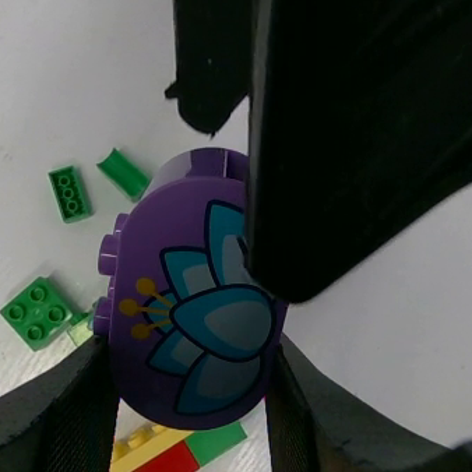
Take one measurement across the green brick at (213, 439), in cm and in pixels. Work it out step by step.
Physical size ≈ 3.1 cm
Endpoints: (191, 453), (239, 424)
Size in the image = √((239 - 191)² + (453 - 424)²) = 56 px
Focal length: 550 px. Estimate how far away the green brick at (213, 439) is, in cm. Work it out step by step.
Depth = focal length × physical size / size in the image = 550 × 3.1 / 56 = 30.4 cm
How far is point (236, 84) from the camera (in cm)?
16.0
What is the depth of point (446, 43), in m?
0.069
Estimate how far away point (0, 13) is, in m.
0.346
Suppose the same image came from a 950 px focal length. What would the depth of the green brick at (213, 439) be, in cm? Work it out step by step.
Depth = focal length × physical size / size in the image = 950 × 3.1 / 56 = 52.6 cm
